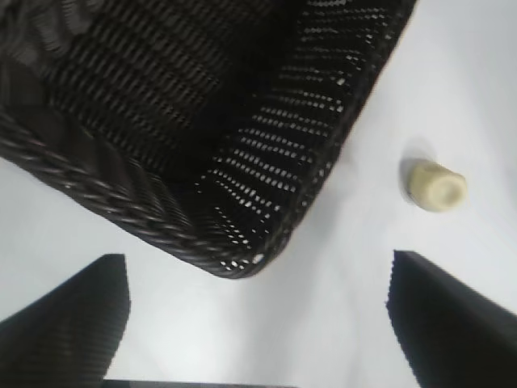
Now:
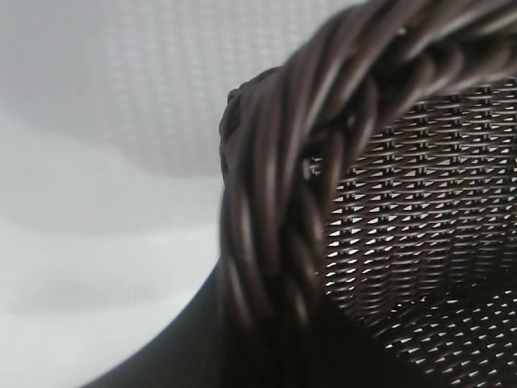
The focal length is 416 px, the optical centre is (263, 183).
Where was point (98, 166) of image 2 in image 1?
out of view
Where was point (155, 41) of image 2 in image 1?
out of view
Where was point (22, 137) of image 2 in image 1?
out of view
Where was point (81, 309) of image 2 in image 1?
out of view
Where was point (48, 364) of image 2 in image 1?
out of view
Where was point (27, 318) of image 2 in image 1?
out of view
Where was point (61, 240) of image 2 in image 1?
out of view
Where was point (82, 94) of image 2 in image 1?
out of view
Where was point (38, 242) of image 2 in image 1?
out of view
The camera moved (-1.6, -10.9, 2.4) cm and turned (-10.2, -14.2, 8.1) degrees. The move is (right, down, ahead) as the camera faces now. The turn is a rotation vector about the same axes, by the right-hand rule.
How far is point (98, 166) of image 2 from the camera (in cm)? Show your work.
In image 1: out of view, so can't triangulate
Depth: about 25.7 cm
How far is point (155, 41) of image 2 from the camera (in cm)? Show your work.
In image 1: out of view, so can't triangulate
Depth: about 25.4 cm
